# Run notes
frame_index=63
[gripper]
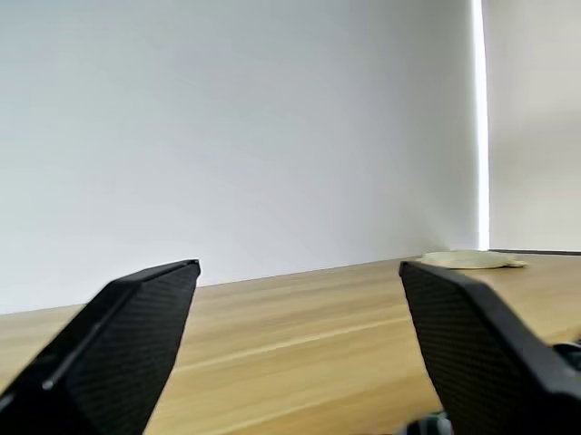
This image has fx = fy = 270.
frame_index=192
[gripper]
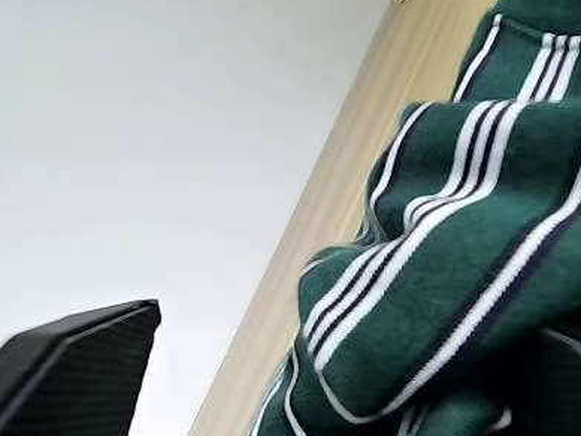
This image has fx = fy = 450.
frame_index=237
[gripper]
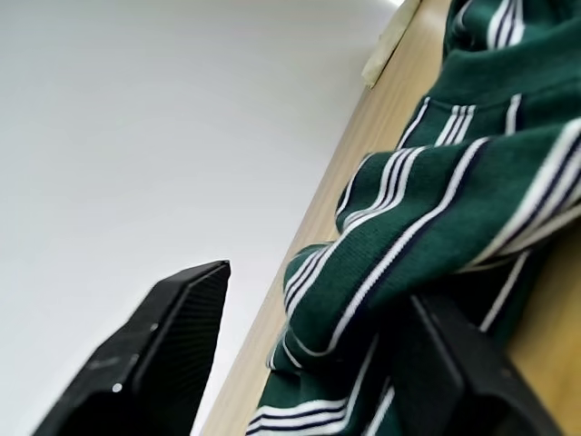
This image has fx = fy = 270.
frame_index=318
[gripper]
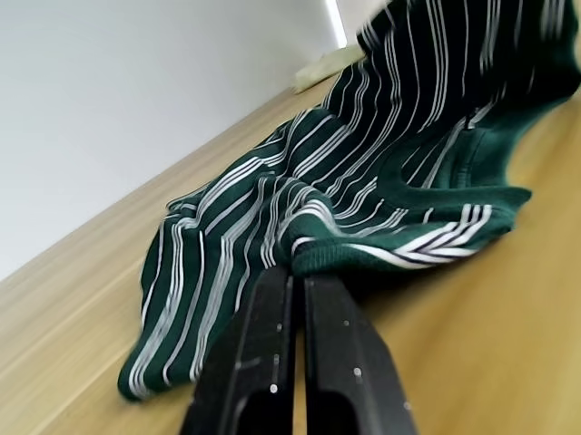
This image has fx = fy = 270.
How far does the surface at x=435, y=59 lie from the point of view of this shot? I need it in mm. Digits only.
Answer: 205
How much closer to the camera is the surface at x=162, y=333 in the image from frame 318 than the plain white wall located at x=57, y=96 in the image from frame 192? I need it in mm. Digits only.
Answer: 453
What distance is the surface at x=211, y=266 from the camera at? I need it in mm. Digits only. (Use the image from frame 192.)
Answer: 620
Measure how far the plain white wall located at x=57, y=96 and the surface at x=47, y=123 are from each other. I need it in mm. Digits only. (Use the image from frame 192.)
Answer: 37
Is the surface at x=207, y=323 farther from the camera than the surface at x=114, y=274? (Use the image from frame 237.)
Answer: No
